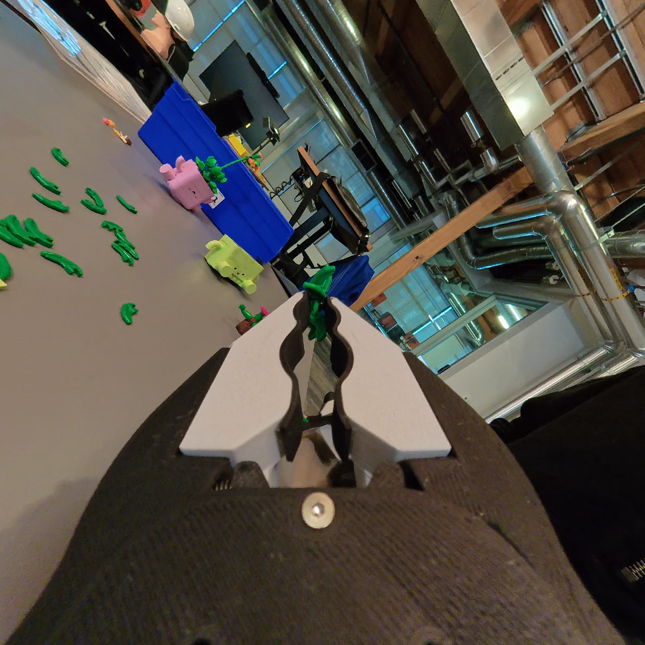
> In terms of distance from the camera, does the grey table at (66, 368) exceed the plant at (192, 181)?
no
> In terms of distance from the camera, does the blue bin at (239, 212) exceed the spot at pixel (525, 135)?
no
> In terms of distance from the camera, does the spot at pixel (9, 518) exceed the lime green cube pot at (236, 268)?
no
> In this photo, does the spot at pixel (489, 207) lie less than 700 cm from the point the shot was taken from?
yes
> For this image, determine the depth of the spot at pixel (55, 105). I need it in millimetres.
about 270 mm
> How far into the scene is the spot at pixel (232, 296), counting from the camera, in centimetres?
about 35.1 cm
